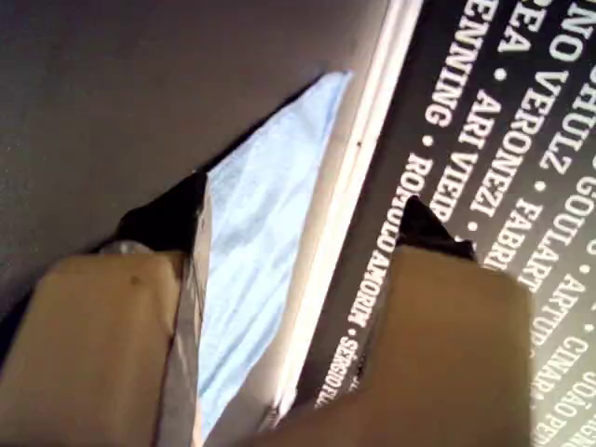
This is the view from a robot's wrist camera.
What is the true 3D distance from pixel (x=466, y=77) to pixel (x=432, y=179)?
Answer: 125 millimeters
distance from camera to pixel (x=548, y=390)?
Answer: 678 millimeters
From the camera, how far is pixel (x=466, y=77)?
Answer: 524 millimeters
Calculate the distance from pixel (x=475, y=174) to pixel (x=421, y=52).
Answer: 154 millimeters
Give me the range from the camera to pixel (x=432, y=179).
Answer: 597 millimeters
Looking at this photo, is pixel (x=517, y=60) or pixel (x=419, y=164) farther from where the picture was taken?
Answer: pixel (x=419, y=164)
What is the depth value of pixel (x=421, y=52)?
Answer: 528 millimeters
